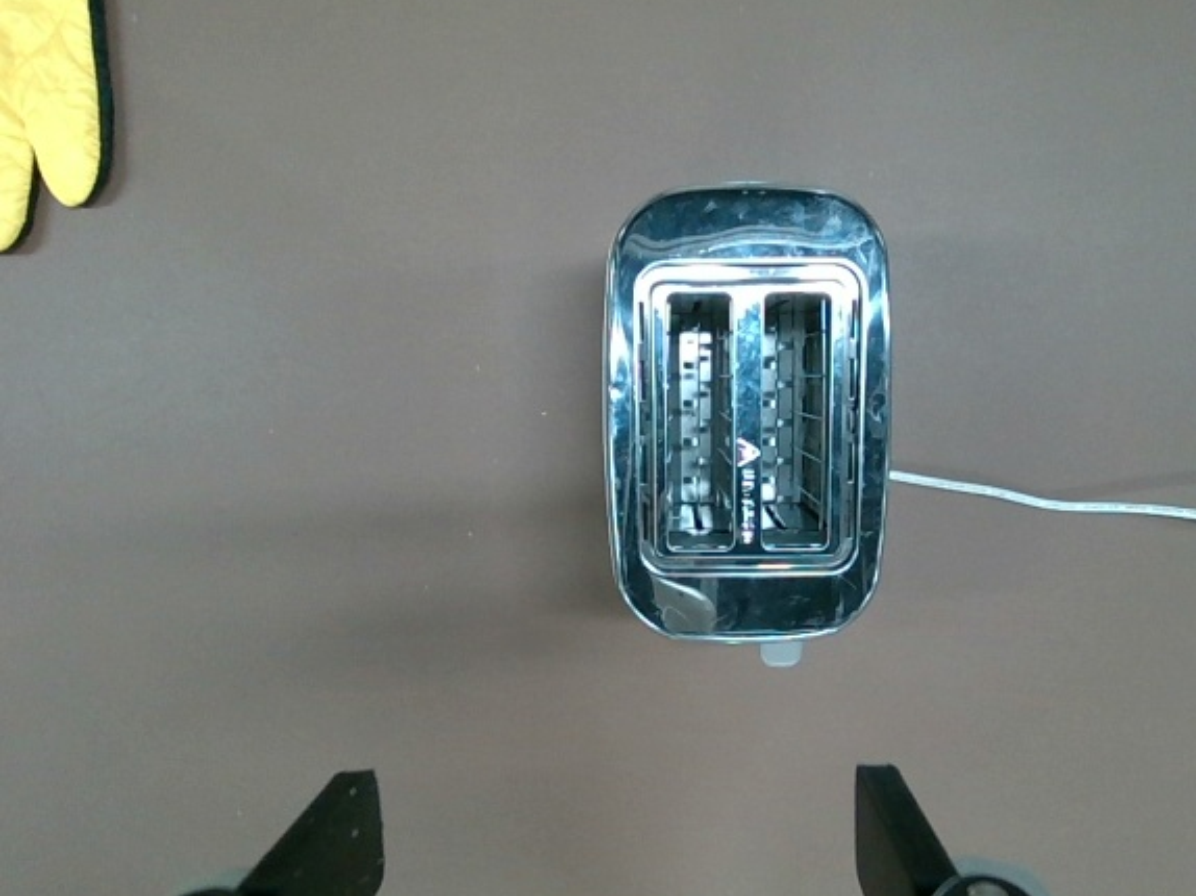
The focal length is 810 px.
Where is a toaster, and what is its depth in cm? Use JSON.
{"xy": [746, 434], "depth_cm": 44.5}
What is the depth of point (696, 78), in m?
0.578
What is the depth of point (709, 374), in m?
0.483
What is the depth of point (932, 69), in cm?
57.6
